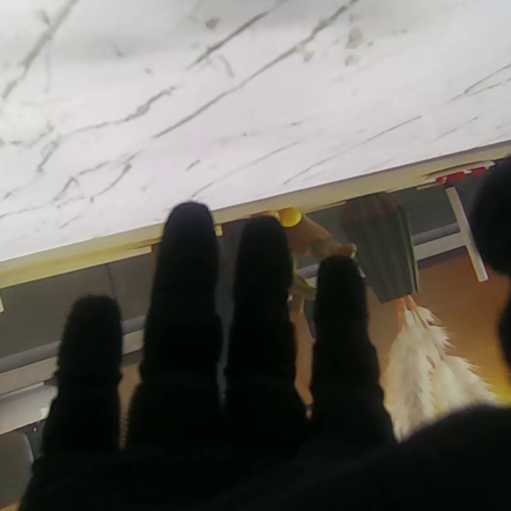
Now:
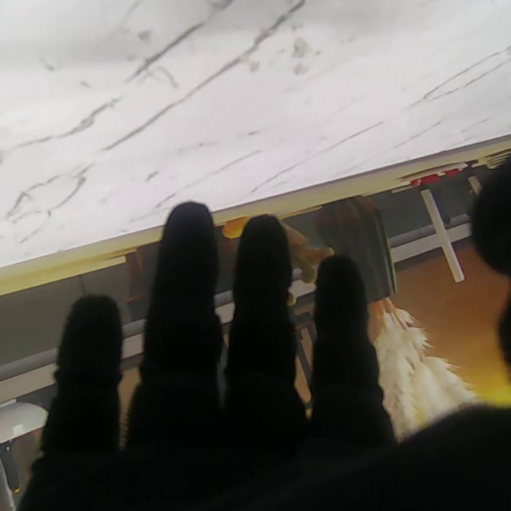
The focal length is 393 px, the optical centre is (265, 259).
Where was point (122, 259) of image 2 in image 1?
[148, 249]
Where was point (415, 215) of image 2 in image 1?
[440, 213]
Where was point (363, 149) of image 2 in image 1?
[398, 143]
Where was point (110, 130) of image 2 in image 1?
[163, 118]
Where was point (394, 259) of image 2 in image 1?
[417, 257]
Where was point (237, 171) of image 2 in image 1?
[274, 162]
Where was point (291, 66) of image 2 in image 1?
[343, 57]
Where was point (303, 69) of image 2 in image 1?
[353, 60]
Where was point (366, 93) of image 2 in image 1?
[411, 85]
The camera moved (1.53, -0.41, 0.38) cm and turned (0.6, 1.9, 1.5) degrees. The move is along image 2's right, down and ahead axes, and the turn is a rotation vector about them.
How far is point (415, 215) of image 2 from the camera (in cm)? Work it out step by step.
In image 1: (440, 213)
Lens distortion: small
With the camera's turn undone = (440, 213) rotated by (-0.6, -1.9, -1.5) degrees = (423, 213)
Parallax in x = 423 - 415 = 8 px, too small to triangulate
Depth by eye ≈ 74.8 cm
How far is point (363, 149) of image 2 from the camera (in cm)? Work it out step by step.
In image 1: (398, 143)
Lens distortion: small
With the camera's turn undone = (398, 143) rotated by (-0.6, -1.9, -1.5) degrees = (380, 145)
Parallax in x = 380 - 363 = 17 px
Pixels from centre = 380 - 265 = 115 px
Depth = (focal length · move right - pixels from centre · move ahead) / parallax = (393 · 1.53 - 115 · 0.38) / 17 = (601.29 - 43.7) / 17 = 557.59 / 17 = 32.8 cm
